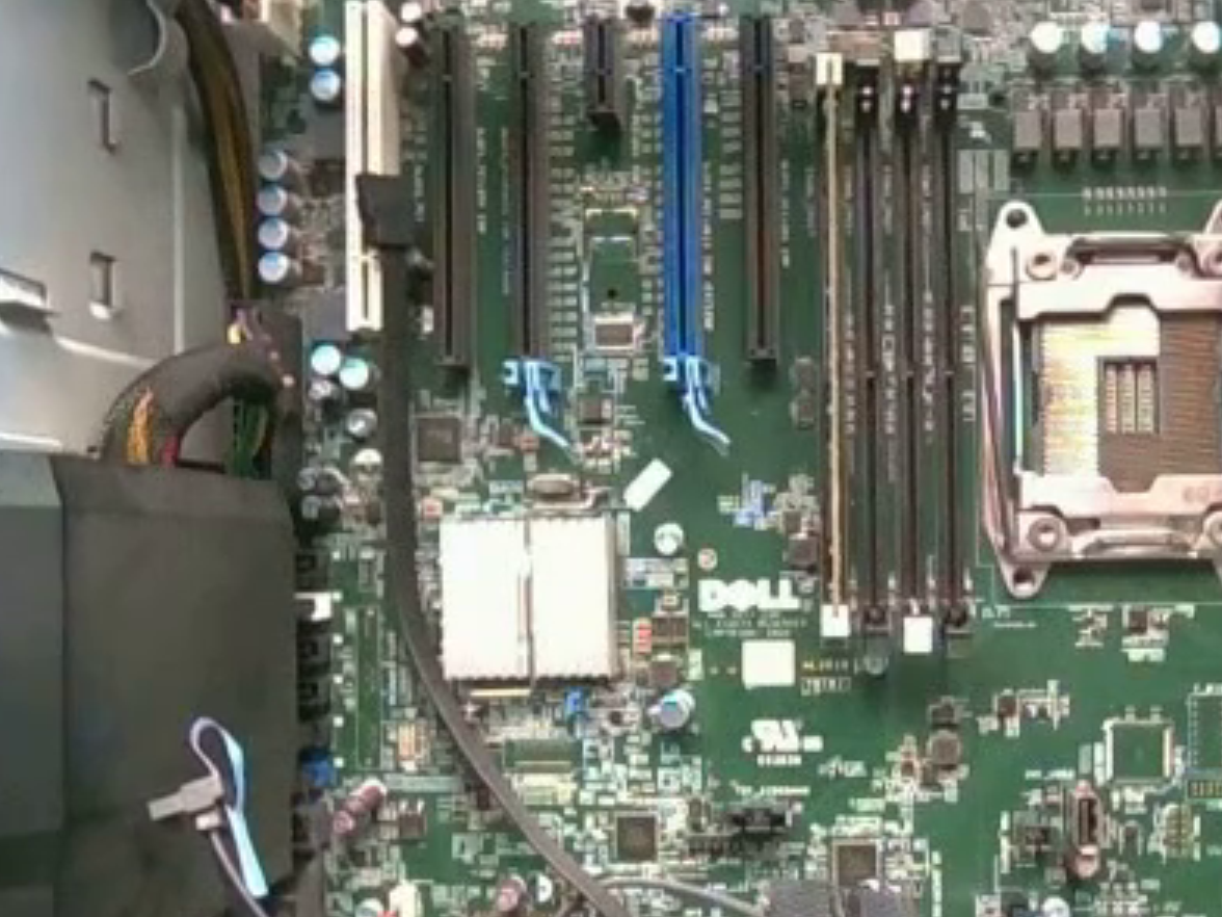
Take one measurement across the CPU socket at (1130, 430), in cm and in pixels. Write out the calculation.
Actual size ≈ 8.4 cm
Opposite edges: (1130, 235), (1130, 559)
Size in pixels = 559 − 235 = 324 px
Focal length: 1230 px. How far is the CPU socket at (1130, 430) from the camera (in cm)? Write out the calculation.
Depth = focal length × actual size / size in pixels = 1230 × 8.4 / 324 = 31.9 cm
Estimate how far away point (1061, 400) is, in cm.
31.8
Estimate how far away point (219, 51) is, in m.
0.305
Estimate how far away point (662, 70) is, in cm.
31.8
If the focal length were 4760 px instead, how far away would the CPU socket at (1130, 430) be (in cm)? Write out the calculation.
Depth = focal length × actual size / size in pixels = 4760 × 8.4 / 324 = 123.4 cm
